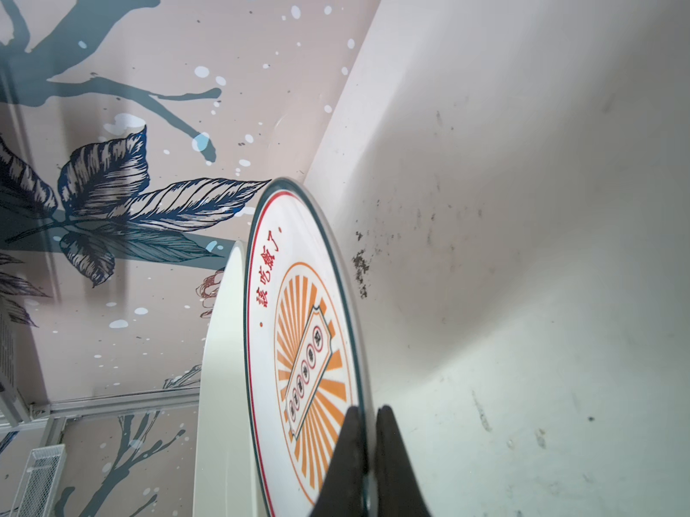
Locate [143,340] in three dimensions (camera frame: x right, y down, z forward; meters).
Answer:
(-0.464, 0.177, 0.720)

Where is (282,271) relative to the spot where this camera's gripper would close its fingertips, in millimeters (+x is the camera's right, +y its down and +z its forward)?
(-43, -42, 81)

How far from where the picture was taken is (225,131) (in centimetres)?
40.9

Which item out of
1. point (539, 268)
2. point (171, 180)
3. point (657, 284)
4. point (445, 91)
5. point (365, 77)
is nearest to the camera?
point (657, 284)

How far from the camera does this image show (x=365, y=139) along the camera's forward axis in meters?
0.313

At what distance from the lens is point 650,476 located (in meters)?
0.101

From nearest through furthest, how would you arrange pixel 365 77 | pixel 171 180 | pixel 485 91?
pixel 485 91 → pixel 365 77 → pixel 171 180

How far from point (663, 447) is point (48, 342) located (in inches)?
35.76

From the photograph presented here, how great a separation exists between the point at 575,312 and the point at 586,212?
0.044 metres

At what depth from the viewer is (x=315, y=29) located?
338mm

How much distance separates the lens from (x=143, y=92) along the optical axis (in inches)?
14.12

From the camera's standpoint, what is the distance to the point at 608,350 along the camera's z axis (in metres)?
0.115

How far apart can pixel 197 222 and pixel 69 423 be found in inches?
28.07

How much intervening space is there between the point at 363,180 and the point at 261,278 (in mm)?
157

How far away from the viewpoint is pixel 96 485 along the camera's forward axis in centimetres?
77.1

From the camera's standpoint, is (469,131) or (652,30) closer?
(652,30)

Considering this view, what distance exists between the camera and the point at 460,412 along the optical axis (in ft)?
0.577

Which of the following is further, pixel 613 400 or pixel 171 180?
pixel 171 180

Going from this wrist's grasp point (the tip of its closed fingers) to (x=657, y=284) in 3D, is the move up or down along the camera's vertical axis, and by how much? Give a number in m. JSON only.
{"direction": "up", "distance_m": 0.039}

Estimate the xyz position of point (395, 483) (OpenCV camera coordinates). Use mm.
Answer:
(11, 46, 64)

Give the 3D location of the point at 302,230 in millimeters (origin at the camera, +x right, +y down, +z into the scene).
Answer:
(-20, -13, 146)

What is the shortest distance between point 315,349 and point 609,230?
14.3cm

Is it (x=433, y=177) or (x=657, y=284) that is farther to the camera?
(x=433, y=177)

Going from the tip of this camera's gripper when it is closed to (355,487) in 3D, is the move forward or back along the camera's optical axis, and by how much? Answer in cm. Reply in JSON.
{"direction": "back", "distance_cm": 3.1}

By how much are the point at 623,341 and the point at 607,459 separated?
46 mm

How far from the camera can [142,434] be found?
33.90 inches

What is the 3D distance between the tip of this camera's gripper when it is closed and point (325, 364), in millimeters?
42
